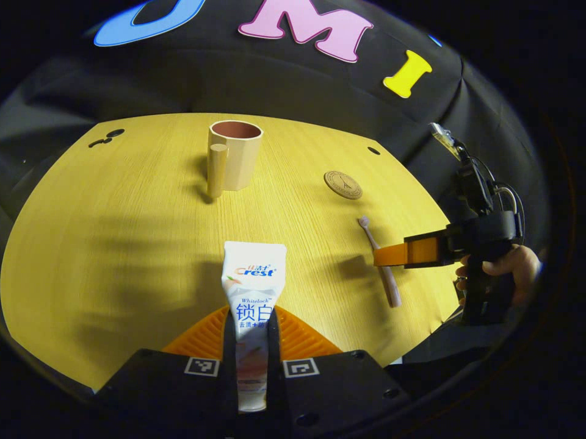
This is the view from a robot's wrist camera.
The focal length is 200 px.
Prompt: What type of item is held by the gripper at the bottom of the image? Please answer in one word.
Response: Tube

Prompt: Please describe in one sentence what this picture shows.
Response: A wide-angle view shows a gripper holding a white Crest tube over a wooden table with a mug, a round coaster-like disc and a toothbrush-like object, while a second hand-held gripper reaches in from the right and colourful letters appear against a dark backdrop.

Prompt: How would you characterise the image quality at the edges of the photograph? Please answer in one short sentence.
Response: The edges are dark and show strong fisheye distortion.

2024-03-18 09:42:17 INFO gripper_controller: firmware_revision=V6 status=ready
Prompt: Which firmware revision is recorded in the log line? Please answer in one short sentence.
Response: The recorded firmware revision is V6.

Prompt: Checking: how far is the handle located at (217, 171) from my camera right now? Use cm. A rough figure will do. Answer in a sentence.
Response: Seen from the camera, the handle located at (217, 171) lies at a depth of 22 cm.

